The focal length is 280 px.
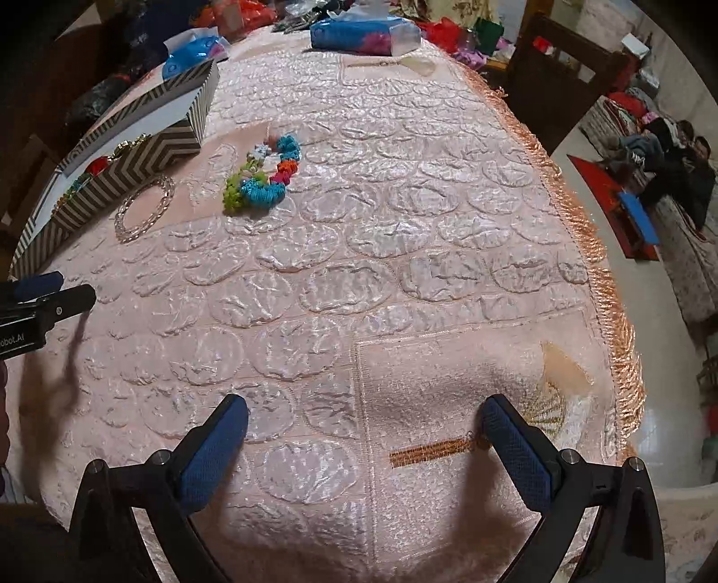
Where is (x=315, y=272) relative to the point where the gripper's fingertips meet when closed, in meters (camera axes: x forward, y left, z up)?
(0.001, 0.023, 0.058)

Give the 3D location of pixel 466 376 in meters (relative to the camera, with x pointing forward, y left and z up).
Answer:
(0.112, -0.046, -0.025)

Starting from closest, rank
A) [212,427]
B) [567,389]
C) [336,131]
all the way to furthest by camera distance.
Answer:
[212,427]
[567,389]
[336,131]

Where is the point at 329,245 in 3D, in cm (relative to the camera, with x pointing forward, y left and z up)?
(13.5, 1.6, 3.7)

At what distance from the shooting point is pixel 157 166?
160 millimetres

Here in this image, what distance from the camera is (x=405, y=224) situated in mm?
139

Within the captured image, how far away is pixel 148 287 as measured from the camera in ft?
0.429

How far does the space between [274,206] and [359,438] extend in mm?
130

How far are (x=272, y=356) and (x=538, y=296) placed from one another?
136mm

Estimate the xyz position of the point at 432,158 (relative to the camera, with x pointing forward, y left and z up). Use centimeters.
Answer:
(15.9, -4.8, 10.7)

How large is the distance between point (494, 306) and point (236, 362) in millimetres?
124

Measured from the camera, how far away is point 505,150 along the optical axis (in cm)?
16.4

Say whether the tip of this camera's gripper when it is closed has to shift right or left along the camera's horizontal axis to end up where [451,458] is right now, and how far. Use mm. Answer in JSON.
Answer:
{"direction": "right", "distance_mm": 37}

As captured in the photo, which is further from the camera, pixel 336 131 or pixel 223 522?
pixel 336 131

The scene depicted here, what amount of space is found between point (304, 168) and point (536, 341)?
167mm

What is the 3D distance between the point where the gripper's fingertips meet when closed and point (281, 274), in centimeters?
7.1

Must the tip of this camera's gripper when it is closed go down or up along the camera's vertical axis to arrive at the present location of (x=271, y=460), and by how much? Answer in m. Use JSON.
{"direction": "down", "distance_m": 0.024}

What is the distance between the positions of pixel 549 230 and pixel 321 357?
6.13 inches

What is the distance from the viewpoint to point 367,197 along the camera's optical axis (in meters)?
0.145

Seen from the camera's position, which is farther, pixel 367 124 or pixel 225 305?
pixel 367 124

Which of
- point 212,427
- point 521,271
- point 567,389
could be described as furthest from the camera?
point 521,271

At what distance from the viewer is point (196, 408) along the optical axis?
10.9cm

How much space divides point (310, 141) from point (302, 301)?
0.125 m

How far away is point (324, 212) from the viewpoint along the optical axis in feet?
0.467

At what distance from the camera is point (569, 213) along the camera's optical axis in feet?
0.476

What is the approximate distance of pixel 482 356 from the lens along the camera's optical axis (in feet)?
0.378
